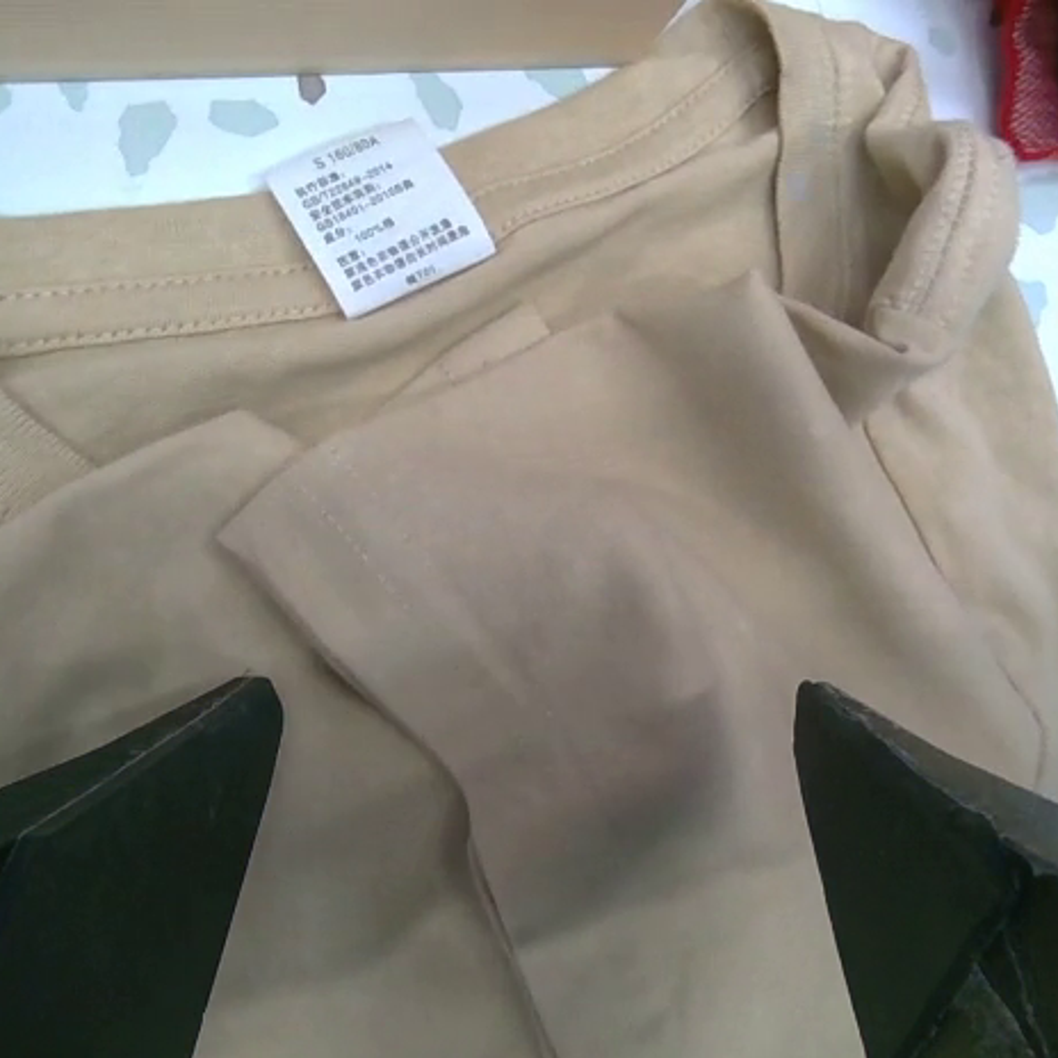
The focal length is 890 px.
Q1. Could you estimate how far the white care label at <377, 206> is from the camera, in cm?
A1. The white care label at <377, 206> sits about 16.3 cm away.

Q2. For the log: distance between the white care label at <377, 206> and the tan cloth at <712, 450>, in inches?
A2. Roughly 3.1 in.

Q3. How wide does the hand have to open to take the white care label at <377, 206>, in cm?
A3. Maybe 3.0 cm.

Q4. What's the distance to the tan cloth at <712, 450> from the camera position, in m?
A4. Its depth is about 0.181 m.

